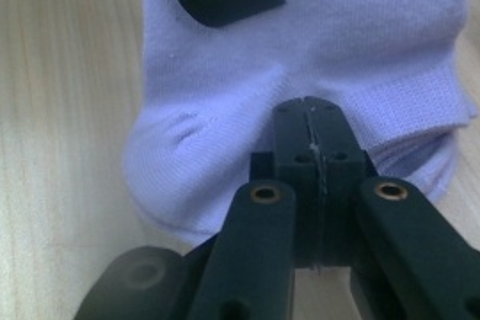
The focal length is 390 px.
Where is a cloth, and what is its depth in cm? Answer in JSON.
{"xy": [352, 47], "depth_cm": 8.9}
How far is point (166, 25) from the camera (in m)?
0.10
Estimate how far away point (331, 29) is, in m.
0.10
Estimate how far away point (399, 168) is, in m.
0.10
